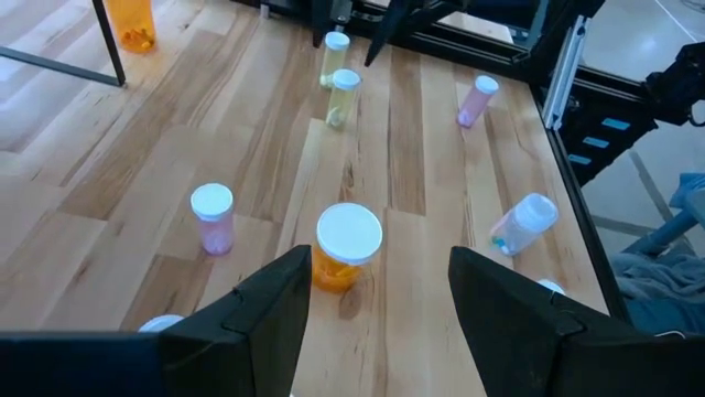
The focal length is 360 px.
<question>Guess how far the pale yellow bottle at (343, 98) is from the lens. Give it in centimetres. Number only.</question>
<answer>36.2</answer>
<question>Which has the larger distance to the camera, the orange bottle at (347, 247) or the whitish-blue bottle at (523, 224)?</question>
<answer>whitish-blue bottle</answer>
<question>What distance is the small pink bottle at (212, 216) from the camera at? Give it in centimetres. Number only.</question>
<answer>23.2</answer>
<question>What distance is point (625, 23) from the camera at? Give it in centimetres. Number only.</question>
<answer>290.7</answer>
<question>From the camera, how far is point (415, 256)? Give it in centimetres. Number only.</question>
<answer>32.0</answer>
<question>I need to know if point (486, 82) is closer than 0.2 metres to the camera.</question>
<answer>No.</answer>
